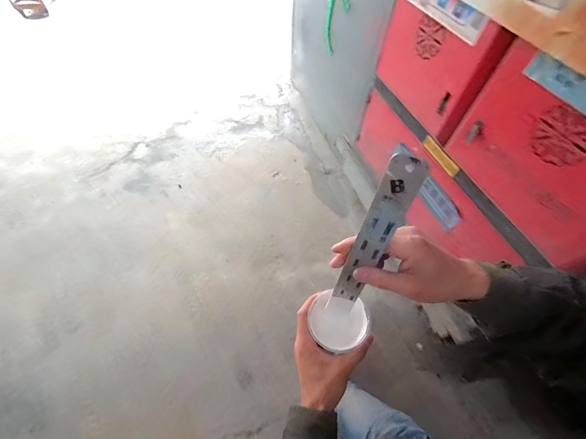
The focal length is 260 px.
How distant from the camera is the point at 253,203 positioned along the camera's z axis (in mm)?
1815

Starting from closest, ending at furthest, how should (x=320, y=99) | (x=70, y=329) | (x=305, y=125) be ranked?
(x=70, y=329)
(x=320, y=99)
(x=305, y=125)

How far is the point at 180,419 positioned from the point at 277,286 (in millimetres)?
722

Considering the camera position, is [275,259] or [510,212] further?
[275,259]

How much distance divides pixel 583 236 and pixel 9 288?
7.902 feet

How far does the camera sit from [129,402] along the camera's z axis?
3.889 ft

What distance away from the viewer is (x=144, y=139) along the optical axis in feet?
6.69

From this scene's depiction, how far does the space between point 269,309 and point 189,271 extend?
51.5 cm

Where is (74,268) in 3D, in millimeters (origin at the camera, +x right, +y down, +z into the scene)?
(-1279, 286, 1548)

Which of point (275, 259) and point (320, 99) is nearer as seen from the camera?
point (275, 259)

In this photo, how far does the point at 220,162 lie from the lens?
79.72 inches

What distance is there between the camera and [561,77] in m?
0.62

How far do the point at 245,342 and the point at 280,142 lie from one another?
5.040 feet

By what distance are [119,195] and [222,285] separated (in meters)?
1.03

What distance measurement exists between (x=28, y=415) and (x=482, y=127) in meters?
2.12

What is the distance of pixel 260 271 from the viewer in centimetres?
156.5

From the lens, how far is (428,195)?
116.4cm

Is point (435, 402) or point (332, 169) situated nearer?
point (435, 402)

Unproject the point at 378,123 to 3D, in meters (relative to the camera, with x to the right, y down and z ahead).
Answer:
(0.448, -0.499, 1.378)

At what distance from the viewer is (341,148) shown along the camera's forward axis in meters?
1.75

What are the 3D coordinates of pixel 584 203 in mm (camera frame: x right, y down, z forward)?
(704, -38, 639)

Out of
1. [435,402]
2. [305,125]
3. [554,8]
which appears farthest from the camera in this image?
[305,125]

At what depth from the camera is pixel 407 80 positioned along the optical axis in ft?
3.66
